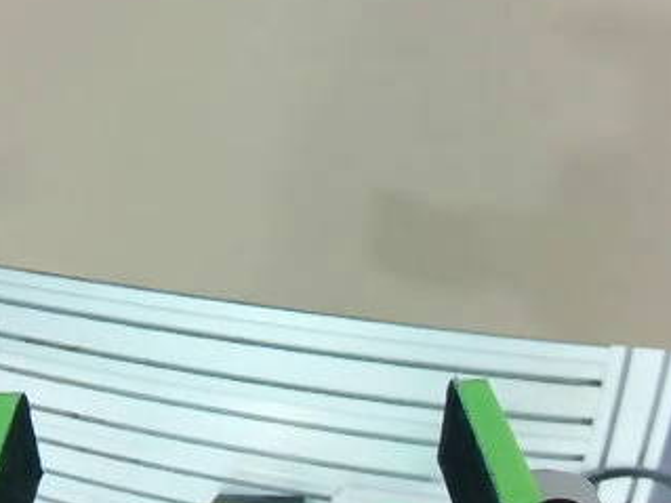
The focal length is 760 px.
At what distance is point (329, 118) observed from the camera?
36.6cm

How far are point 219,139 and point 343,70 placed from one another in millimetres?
71

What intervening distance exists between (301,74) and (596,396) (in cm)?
32.2

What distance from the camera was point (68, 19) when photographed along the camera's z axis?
1.216 feet

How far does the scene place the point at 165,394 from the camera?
57.4 cm

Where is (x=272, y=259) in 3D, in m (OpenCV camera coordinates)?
(-0.032, 0.004, 0.388)

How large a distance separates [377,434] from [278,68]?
300mm

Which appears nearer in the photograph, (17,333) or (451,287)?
(451,287)

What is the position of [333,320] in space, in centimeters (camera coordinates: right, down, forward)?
(-0.1, 4.9, 53.7)

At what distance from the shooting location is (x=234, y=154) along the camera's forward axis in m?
0.377

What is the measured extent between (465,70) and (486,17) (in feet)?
0.088

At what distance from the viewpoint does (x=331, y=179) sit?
0.373 meters

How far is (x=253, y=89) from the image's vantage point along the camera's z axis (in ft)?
1.205

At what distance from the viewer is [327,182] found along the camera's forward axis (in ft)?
1.226

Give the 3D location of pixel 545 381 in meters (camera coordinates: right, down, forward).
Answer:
(0.150, 0.093, 0.526)

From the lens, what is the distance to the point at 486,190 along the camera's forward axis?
364mm

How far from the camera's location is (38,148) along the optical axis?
0.391 meters

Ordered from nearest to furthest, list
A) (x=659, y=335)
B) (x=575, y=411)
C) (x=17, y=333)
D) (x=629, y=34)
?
(x=629, y=34) → (x=659, y=335) → (x=575, y=411) → (x=17, y=333)

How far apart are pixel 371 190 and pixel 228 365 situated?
0.239m

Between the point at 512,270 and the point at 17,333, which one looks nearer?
the point at 512,270

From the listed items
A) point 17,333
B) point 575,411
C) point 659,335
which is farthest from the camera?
point 17,333

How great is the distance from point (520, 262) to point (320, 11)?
0.509 ft
